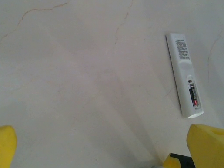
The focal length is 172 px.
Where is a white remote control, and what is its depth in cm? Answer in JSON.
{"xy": [183, 67], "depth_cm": 35.5}
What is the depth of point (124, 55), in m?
0.317
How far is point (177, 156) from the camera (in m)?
0.263
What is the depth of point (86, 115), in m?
0.264
